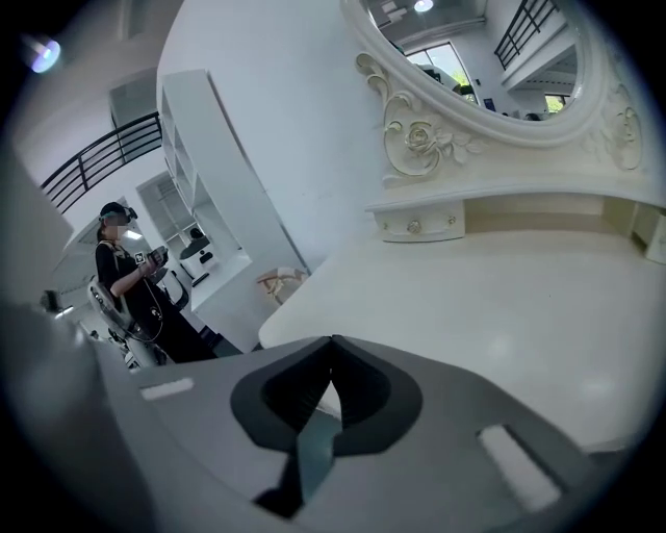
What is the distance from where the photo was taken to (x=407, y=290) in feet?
0.700

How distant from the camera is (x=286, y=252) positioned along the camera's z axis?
2.940 ft

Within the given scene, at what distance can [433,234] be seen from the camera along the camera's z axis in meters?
0.269

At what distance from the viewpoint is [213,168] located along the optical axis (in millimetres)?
570

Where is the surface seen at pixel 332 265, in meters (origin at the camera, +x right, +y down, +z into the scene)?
(-0.003, 0.008, 0.367)

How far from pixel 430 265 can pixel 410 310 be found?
0.306 feet

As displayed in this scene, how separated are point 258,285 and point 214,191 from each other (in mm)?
514

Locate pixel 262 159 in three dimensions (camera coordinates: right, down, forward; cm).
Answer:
(-34.3, -49.9, 64.4)

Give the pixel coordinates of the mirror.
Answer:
(489, 62)

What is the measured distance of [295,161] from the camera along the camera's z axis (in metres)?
0.557

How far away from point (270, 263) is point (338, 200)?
508 millimetres

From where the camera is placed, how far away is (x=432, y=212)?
24.7 cm

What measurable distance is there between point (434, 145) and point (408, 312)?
0.340 metres

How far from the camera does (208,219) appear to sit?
1.099m

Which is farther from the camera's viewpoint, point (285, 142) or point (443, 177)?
point (285, 142)

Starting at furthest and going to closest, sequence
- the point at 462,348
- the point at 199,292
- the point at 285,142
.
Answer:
the point at 199,292 → the point at 285,142 → the point at 462,348

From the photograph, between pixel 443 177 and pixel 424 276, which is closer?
pixel 424 276

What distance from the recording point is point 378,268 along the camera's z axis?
288 mm
